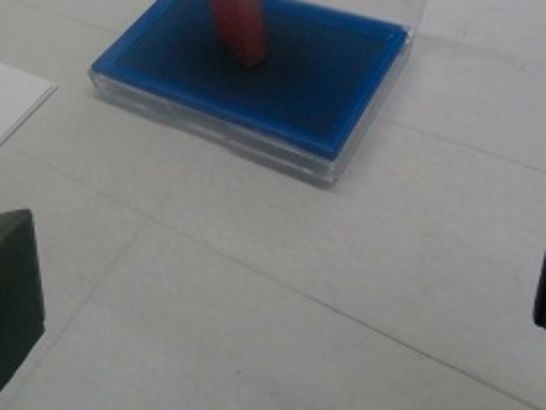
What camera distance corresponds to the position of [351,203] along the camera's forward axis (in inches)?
8.24

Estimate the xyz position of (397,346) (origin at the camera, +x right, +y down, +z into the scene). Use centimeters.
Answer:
(4.3, 4.9, 17.8)

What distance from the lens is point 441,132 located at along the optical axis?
0.226 m

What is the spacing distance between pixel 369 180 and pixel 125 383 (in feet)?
0.411

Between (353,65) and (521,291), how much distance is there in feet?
0.383

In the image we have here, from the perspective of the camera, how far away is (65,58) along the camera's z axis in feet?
0.896

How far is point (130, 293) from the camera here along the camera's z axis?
0.195 m

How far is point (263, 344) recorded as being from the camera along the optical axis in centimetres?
18.1

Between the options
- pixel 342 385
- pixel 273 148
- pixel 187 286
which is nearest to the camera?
pixel 342 385

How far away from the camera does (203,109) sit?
223 millimetres

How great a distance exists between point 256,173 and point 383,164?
0.055 m

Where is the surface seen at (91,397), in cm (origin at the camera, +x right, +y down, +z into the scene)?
(-6.5, 6.8, 17.5)

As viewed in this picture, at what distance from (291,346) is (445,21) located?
0.614ft

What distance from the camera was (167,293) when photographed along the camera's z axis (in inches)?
7.63

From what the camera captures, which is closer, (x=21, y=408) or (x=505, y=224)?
(x=21, y=408)

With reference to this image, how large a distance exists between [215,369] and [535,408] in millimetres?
105

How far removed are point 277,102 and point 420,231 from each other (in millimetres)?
81

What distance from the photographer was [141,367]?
0.589 feet

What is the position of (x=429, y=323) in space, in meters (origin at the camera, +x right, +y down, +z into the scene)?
(0.055, 0.042, 0.182)

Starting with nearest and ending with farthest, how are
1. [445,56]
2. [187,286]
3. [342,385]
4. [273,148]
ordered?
[342,385]
[187,286]
[273,148]
[445,56]

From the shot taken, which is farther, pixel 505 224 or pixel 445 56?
pixel 445 56

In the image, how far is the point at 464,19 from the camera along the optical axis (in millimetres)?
263
